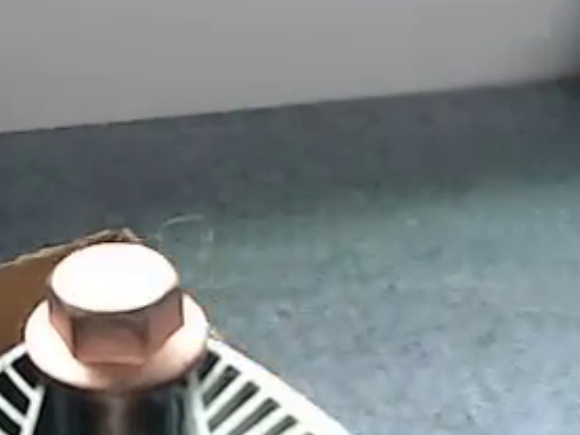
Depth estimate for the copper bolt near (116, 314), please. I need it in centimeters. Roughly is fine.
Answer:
11 cm
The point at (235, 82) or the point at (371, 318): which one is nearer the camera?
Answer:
The point at (371, 318)
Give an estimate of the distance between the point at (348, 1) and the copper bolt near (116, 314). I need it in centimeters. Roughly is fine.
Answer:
48 cm
